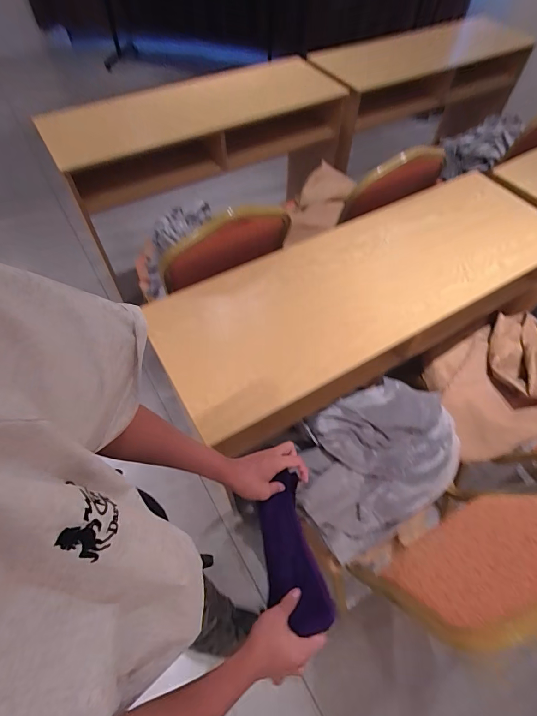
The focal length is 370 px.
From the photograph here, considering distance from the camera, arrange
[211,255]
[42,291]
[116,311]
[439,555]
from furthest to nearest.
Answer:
1. [211,255]
2. [439,555]
3. [116,311]
4. [42,291]

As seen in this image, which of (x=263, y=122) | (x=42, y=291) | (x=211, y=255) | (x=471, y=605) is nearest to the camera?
(x=42, y=291)

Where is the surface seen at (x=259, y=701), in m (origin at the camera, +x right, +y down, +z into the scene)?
(-0.027, 1.021, 1.102)

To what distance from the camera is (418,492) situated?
935mm

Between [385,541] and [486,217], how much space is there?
93.9cm

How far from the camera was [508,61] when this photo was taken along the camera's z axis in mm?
1659

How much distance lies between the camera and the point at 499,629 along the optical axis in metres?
0.509

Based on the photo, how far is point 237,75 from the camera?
5.239 ft

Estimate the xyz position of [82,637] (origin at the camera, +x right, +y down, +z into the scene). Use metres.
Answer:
(-0.150, 0.225, 0.299)

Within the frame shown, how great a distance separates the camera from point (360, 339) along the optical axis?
87.5cm

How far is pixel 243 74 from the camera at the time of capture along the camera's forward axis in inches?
62.54

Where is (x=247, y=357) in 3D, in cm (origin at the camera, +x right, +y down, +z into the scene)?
(-5.0, -0.2, 86.9)

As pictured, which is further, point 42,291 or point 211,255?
point 211,255

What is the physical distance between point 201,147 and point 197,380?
3.450 feet

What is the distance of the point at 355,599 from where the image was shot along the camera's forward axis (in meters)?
1.222

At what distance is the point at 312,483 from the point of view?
0.954m

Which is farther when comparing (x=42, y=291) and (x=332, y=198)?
(x=332, y=198)

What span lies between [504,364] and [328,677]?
1.053 metres

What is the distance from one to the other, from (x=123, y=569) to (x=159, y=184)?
152.6 cm

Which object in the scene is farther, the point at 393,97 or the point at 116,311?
the point at 393,97

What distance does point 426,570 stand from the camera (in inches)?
27.97

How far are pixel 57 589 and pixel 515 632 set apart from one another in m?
0.571

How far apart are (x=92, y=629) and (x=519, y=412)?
1206mm
